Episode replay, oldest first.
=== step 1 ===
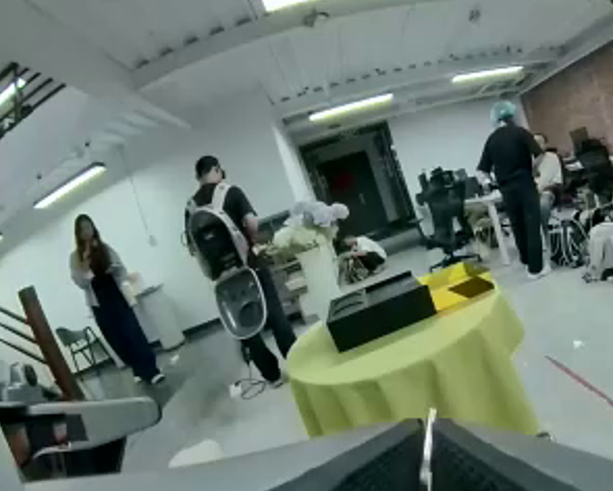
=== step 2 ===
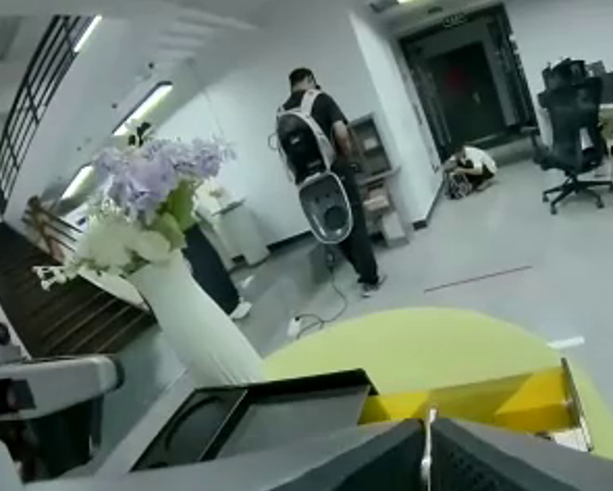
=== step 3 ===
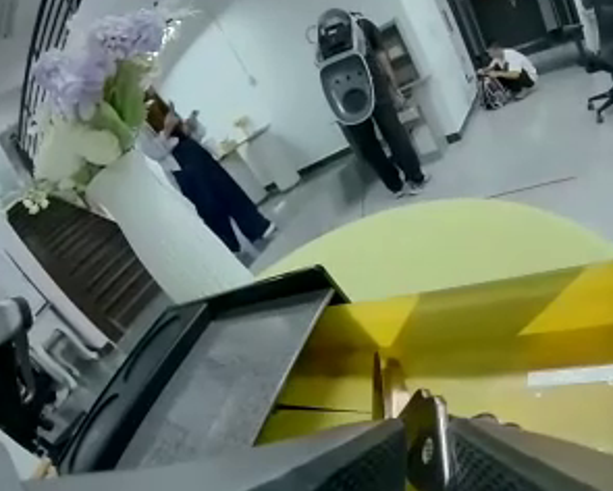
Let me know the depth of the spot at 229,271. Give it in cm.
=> 40 cm.
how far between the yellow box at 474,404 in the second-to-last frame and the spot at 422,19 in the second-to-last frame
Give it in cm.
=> 517 cm.
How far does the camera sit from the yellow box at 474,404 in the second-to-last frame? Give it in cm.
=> 21 cm.
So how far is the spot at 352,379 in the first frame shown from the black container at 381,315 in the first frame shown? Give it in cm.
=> 18 cm.
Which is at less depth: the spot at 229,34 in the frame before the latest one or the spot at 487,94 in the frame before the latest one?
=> The spot at 229,34 in the frame before the latest one.
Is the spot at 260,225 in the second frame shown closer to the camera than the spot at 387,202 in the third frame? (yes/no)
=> No.
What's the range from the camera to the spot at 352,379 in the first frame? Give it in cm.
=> 58 cm.
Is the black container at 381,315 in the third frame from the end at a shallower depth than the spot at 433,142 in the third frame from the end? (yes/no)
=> Yes.
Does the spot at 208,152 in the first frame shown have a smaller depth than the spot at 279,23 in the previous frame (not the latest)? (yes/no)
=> No.
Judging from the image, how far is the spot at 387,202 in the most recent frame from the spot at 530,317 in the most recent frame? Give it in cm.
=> 235 cm.
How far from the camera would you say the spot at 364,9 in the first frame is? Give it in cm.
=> 244 cm.
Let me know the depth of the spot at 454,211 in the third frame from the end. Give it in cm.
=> 307 cm.
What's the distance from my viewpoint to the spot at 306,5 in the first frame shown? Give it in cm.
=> 251 cm.
